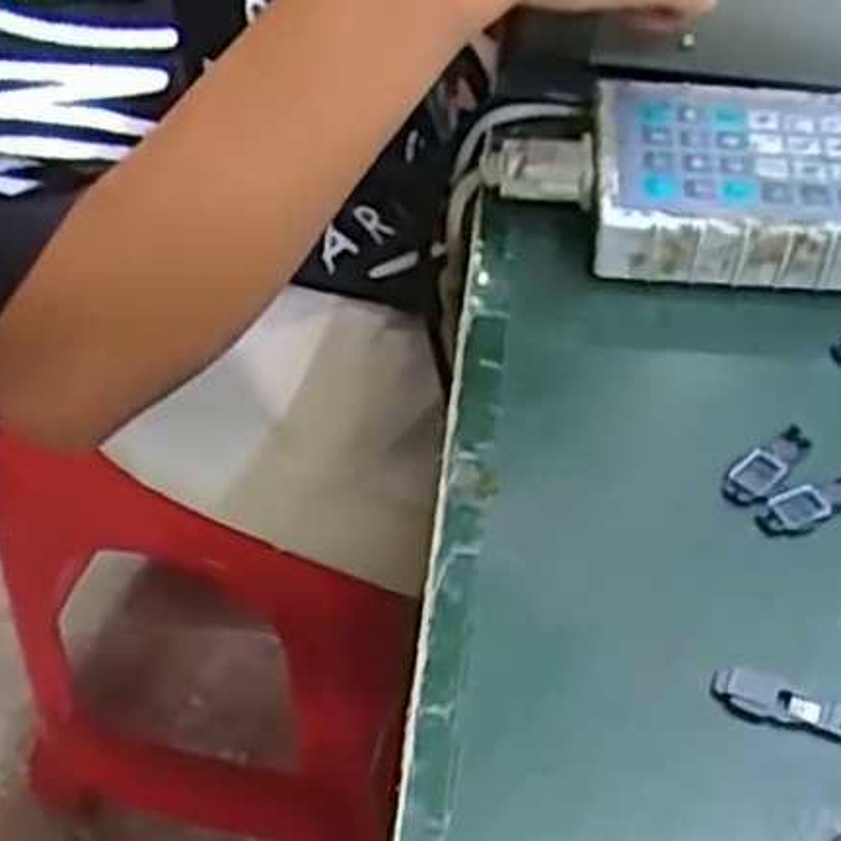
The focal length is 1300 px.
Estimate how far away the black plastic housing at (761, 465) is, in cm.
43.7
